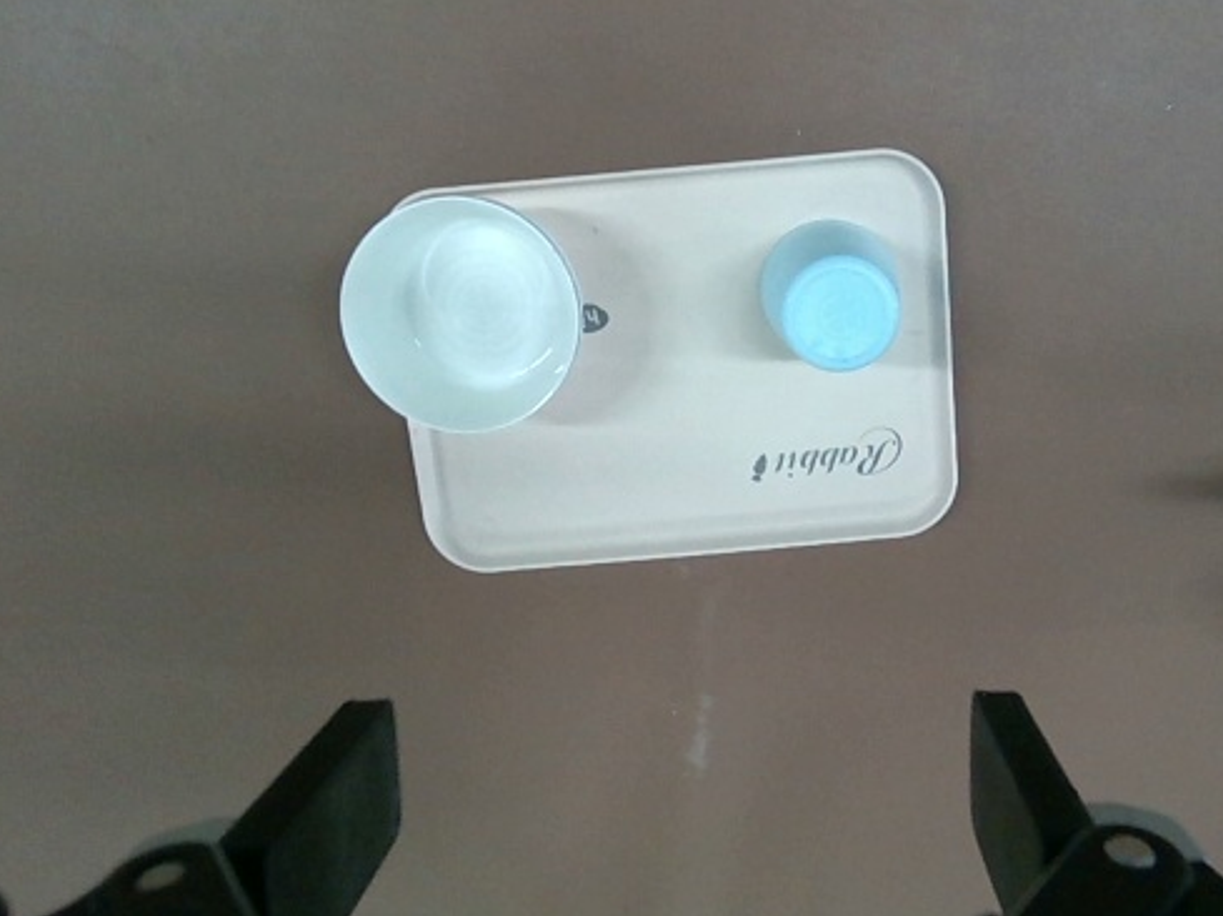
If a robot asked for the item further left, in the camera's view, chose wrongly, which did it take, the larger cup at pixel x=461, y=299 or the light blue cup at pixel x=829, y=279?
The light blue cup
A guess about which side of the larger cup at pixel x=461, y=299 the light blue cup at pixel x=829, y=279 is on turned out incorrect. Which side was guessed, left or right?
Left
